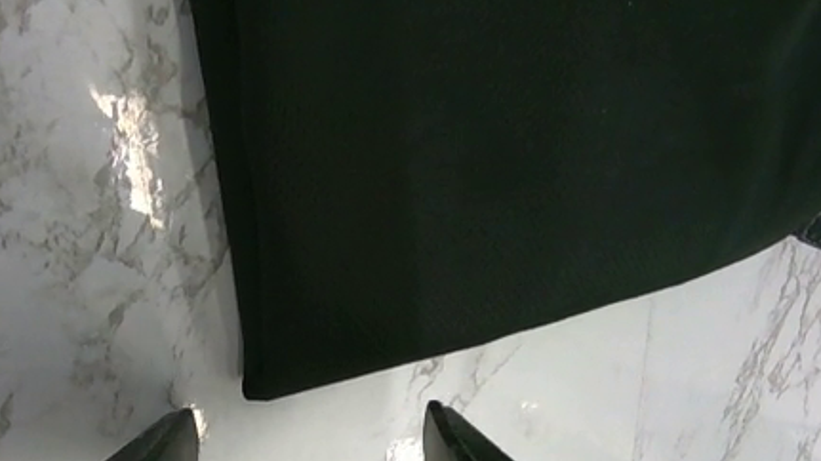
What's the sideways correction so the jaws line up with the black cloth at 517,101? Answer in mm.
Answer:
Roughly 42 millimeters to the right for the black cloth at 517,101.
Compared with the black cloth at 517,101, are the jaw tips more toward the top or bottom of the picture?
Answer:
The jaw tips are closer to the bottom edge than the black cloth at 517,101.
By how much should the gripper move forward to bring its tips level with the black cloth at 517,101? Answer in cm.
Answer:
Looks like 4.8 centimeters.
